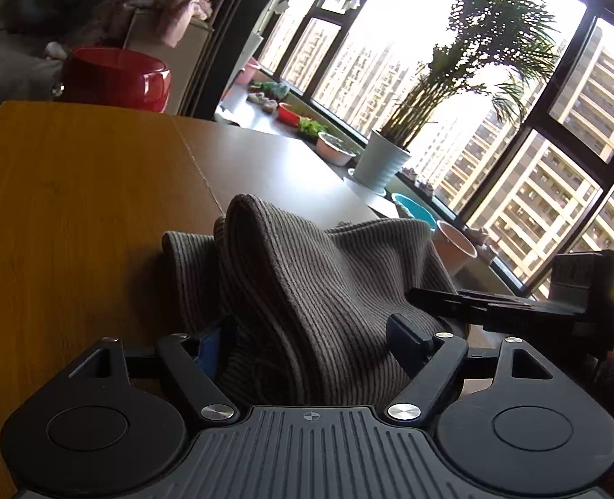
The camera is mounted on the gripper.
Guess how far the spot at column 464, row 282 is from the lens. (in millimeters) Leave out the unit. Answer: 1870
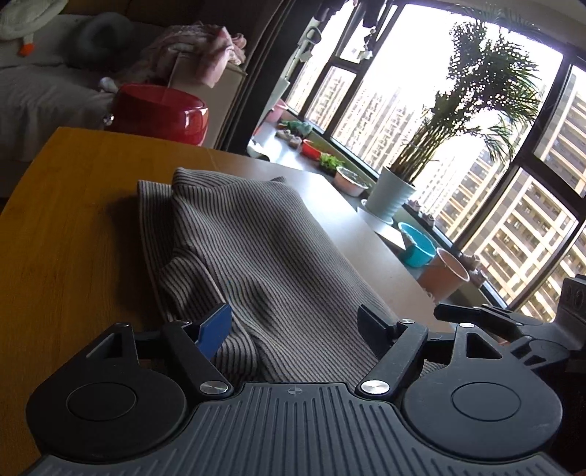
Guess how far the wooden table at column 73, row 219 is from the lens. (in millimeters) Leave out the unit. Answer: 190
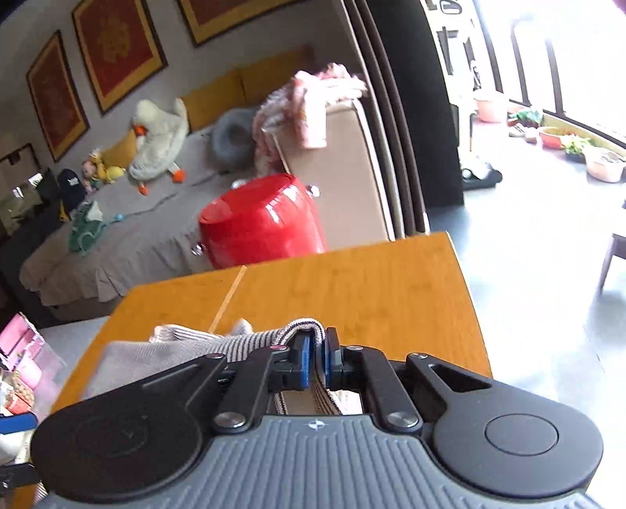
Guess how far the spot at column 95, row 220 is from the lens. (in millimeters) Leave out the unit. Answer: 1655
